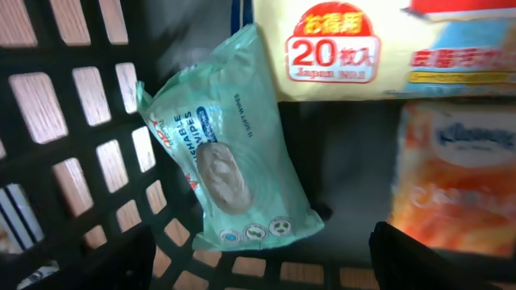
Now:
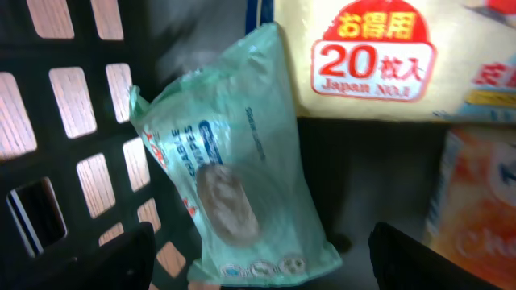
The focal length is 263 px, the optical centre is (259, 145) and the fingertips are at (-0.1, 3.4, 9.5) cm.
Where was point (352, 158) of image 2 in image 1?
[327, 134]
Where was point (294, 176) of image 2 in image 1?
[278, 151]
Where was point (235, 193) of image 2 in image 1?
[229, 168]
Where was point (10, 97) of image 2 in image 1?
[45, 92]
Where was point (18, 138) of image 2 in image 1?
[50, 126]
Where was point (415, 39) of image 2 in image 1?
[364, 33]
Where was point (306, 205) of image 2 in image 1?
[290, 176]
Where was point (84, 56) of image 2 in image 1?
[97, 58]
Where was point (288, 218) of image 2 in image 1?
[274, 186]
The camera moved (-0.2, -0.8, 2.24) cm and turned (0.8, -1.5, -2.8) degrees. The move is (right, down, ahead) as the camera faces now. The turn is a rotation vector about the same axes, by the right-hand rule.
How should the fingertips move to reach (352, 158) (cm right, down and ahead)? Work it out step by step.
Same point in image 1: (327, 134)
Lens distortion: small
With the camera's turn undone = (327, 134) rotated by (-0.8, 1.5, 2.8) degrees = (335, 141)
Parallax in x = 335 - 352 = -17 px
Pixels from centre = 335 - 259 = 76 px
Depth = (focal length × move right - pixels from centre × move ahead) / parallax = (263 × (-0.2) - 76 × 2.24) / (-17) = (-52.6 - 170.24) / (-17) = -222.84 / (-17) = 13.1 cm
Right of the camera = (x - centre x) × depth / focal length = (352 - 259) × 13.1 / 263 = 4.6 cm
Down from the camera = (y - centre y) × depth / focal length = (158 - 145) × 13.1 / 263 = 0.6 cm
Offset = (right, down, depth) - fingertips = (4.6, 0.6, 13.1) - (-0.1, 3.4, 9.5) = (4.7, -2.8, 3.6) cm
Between the fingers? no
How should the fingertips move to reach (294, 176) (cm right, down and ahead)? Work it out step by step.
Same point in image 1: (278, 151)
Lens distortion: small
With the camera's turn undone = (278, 151) rotated by (-0.8, 1.5, 2.8) degrees = (285, 156)
Parallax in y = 156 - 176 = -20 px
Pixels from centre = 156 - 145 = 11 px
Depth = (focal length × move down - pixels from centre × move ahead) / parallax = (263 × (-0.8) - 11 × 2.24) / (-20) = (-210.4 - 24.64) / (-20) = -235.04 / (-20) = 11.8 cm
Right of the camera = (x - centre x) × depth / focal length = (294 - 259) × 11.8 / 263 = 1.6 cm
Down from the camera = (y - centre y) × depth / focal length = (176 - 145) × 11.8 / 263 = 1.4 cm
Offset = (right, down, depth) - fingertips = (1.6, 1.4, 11.8) - (-0.1, 3.4, 9.5) = (1.7, -2.0, 2.3) cm
Between the fingers? no
